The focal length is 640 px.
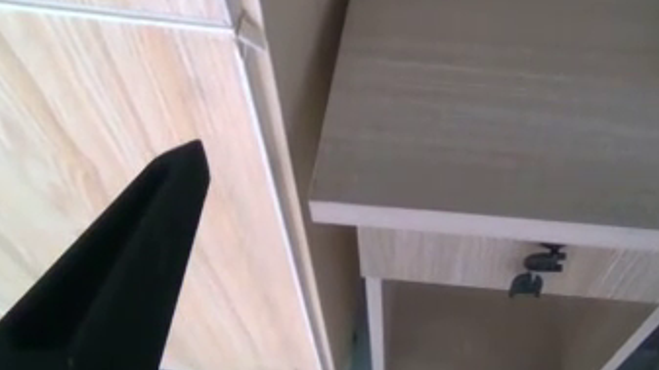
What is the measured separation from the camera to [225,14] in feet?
1.132

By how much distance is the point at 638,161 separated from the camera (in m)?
0.413

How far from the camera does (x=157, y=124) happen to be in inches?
17.30

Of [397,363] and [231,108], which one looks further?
[397,363]

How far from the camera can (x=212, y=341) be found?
0.820 m

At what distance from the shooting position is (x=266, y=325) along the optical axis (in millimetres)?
732

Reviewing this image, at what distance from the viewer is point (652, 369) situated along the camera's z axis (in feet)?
3.228

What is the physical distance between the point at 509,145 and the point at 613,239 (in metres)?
0.091

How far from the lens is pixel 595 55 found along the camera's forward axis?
0.468 meters

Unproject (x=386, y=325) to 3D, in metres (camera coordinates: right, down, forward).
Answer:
(0.063, 0.156, 0.705)

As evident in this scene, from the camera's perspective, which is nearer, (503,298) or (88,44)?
(88,44)

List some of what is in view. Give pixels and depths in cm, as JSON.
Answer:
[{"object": "counter", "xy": [550, 77], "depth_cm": 45.9}]

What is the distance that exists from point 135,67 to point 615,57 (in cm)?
33.9

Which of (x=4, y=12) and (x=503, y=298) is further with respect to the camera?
(x=503, y=298)

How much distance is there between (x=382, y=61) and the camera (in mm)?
473

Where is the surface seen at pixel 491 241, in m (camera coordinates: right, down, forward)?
(0.116, 0.041, 0.450)

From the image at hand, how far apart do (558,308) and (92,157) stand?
2.350 feet

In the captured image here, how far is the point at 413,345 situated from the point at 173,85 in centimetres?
64.2
